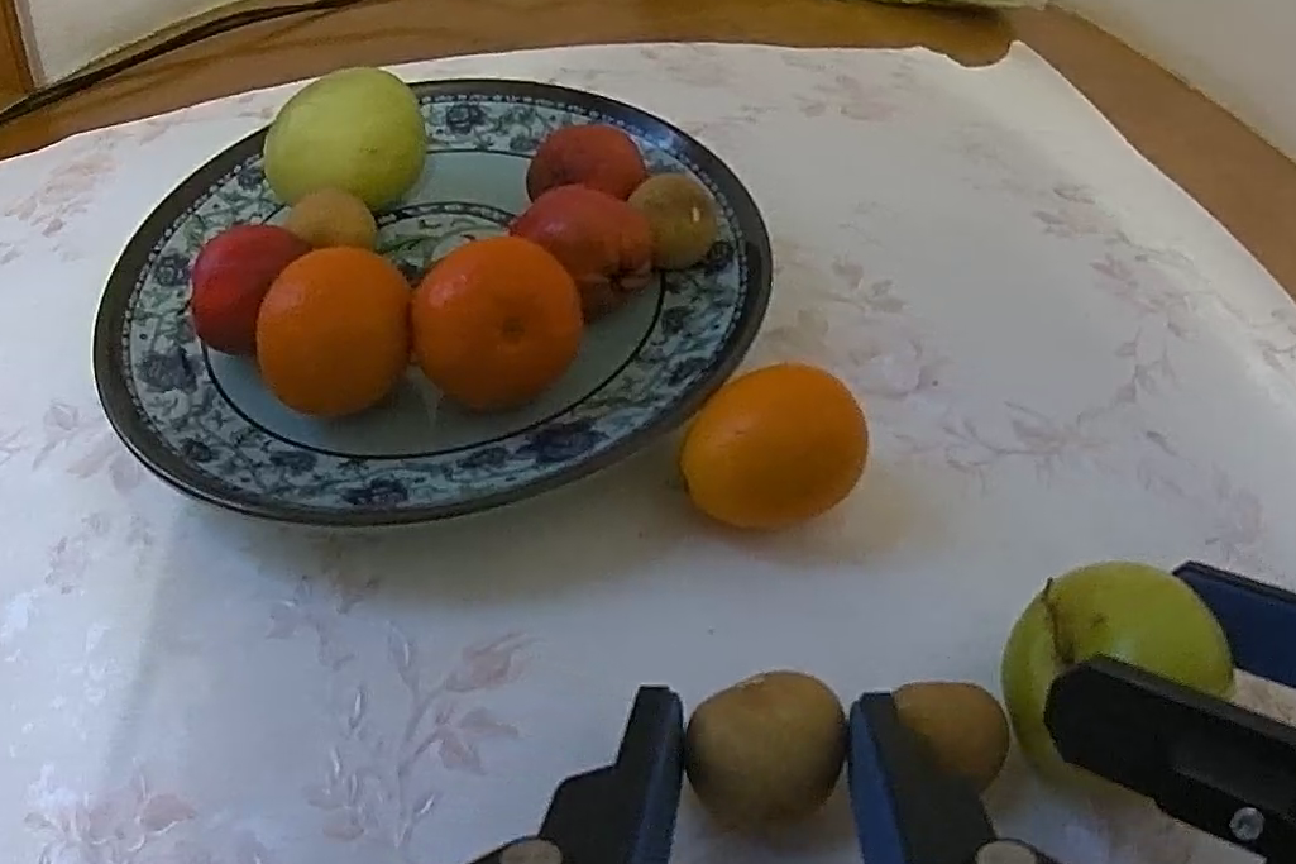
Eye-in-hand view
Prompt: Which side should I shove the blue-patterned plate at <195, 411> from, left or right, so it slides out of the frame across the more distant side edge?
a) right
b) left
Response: b) left

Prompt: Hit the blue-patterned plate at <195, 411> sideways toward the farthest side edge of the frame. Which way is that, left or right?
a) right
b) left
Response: a) right

